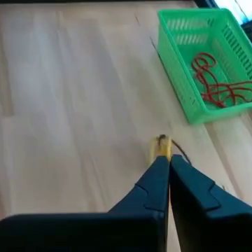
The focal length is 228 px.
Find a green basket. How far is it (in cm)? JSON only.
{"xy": [218, 64], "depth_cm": 33.9}
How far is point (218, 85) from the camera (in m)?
0.316
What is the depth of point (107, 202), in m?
0.221
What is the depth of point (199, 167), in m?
0.261
